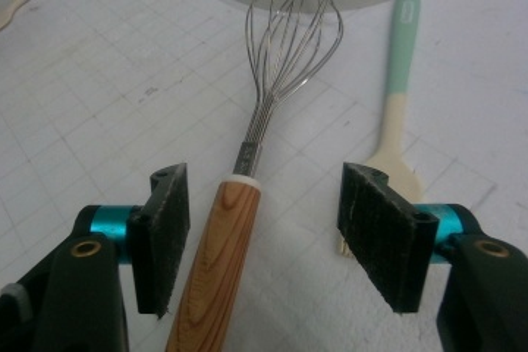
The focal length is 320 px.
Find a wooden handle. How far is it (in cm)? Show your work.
Pixel: (207, 304)
Edge pixels: (194, 260), (240, 274)
Size in the image = √((240 − 194)² + (274 − 260)²) = 48 px
Actual size ≈ 1.9 cm
Distance = focal length × actual size ÷ size in the image = 320 × 1.9 ÷ 48 = 12.7 cm
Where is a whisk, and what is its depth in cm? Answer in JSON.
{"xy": [289, 52], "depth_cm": 21.4}
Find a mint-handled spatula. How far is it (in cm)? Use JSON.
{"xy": [386, 160], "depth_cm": 15.3}
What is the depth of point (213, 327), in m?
0.117
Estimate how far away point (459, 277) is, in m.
0.061
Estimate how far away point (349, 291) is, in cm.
13.2
